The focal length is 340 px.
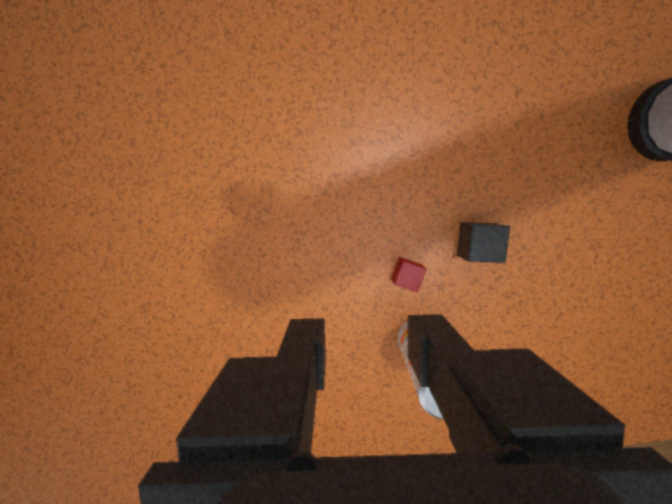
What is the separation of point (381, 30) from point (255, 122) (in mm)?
175

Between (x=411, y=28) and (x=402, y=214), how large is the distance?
207 millimetres

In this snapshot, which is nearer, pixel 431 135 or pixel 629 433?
pixel 431 135

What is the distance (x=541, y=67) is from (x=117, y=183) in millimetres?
514

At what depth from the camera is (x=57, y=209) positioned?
16.69 inches

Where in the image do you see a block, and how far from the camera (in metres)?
(483, 242), 0.376 metres

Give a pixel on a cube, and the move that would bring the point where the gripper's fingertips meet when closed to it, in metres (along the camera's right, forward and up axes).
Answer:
(408, 274), offset (0.073, 0.262, 0.007)

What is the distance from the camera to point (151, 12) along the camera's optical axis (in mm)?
385

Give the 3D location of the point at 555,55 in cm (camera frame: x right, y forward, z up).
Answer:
(24.6, 38.2, 21.9)

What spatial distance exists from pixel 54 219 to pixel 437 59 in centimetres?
50.0

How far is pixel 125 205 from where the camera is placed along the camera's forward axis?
16.58 inches

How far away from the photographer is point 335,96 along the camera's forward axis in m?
0.395

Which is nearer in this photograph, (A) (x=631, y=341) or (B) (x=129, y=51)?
(B) (x=129, y=51)

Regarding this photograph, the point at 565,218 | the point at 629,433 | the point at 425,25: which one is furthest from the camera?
the point at 629,433

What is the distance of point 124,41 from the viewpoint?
390mm

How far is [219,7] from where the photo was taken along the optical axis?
1.253 feet

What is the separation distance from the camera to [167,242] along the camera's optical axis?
0.427 m

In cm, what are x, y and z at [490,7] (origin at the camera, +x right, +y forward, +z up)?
(17.0, 37.6, 26.9)

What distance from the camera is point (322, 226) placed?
420 millimetres
